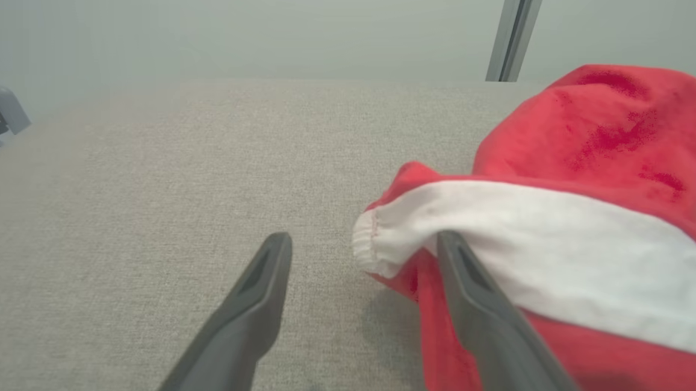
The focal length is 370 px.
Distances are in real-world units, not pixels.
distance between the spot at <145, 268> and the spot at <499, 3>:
69 cm
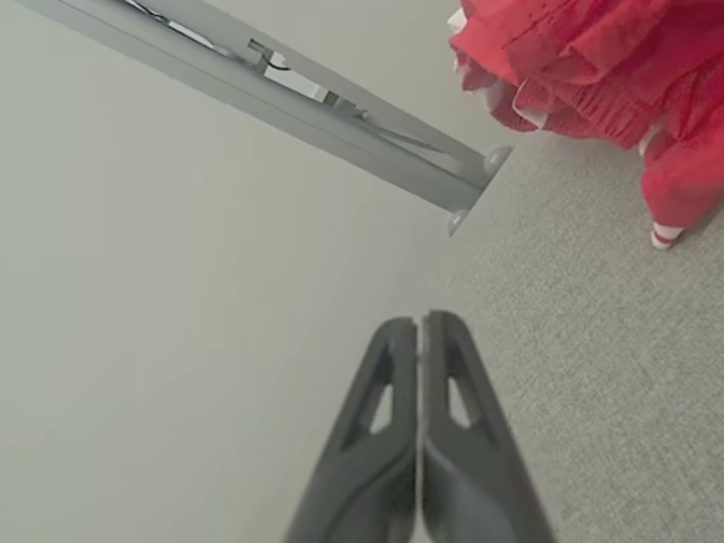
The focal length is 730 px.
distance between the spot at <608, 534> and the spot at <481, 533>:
17 cm
